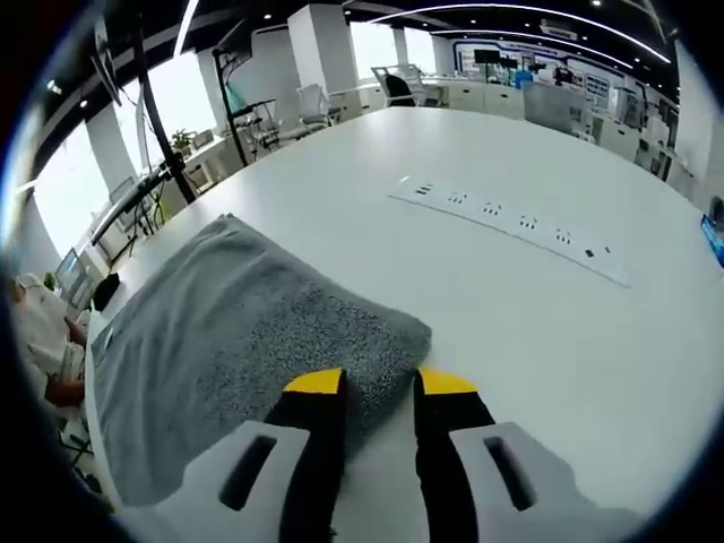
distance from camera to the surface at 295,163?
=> 44.0 cm.
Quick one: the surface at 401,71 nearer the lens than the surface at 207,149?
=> No.
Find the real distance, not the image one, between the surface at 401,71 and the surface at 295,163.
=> 237.2 cm.
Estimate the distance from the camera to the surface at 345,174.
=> 34.8 cm.
